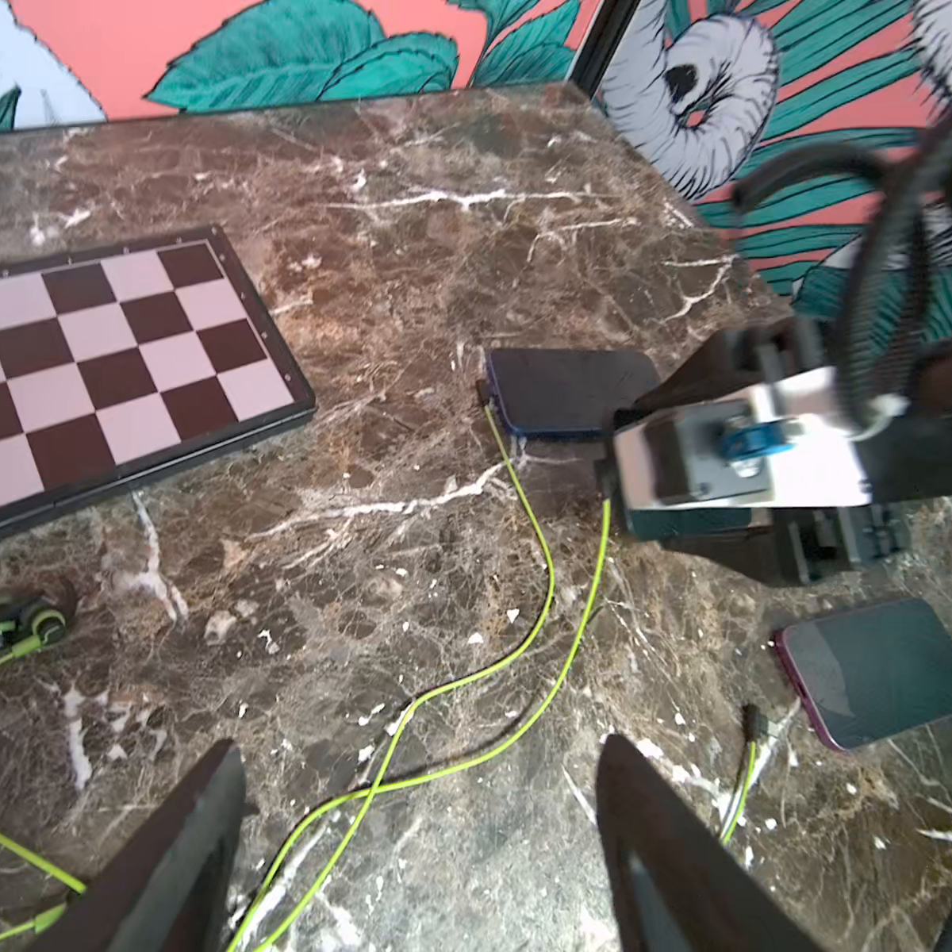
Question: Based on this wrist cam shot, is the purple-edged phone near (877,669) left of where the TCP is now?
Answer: no

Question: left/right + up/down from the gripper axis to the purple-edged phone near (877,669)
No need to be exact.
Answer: right: 307 mm; down: 189 mm

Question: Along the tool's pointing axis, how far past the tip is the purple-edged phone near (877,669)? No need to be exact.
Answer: approx. 197 mm

